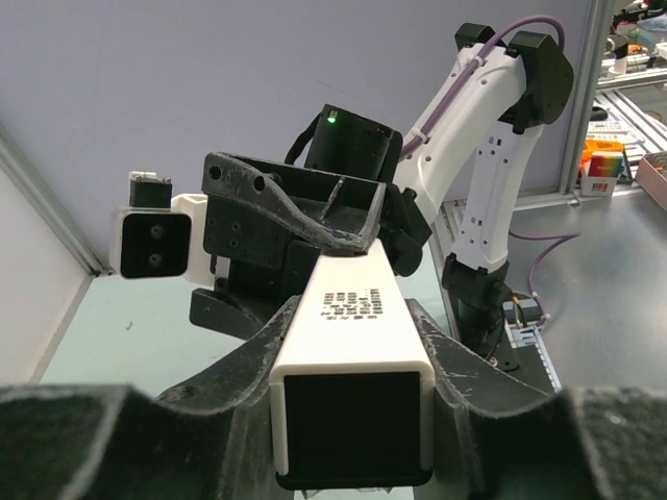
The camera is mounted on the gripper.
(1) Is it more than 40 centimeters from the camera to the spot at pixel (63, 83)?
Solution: yes
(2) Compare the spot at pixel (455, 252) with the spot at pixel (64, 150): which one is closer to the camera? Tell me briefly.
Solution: Closer: the spot at pixel (455, 252)
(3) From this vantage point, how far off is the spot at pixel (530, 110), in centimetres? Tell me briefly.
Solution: 45.8 centimeters from the camera.
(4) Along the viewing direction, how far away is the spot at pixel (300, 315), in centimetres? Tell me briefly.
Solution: I'd say 10.9 centimeters.
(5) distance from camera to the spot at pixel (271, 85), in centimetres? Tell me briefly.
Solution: About 76.9 centimeters.
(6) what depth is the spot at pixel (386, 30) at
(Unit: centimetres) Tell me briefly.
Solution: I'd say 70.8 centimeters.
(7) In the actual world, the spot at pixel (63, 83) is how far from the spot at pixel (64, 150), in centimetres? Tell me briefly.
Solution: It comes to 13.2 centimeters.
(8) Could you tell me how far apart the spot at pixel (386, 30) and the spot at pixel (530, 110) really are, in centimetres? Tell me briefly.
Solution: Straight line: 34.5 centimeters.
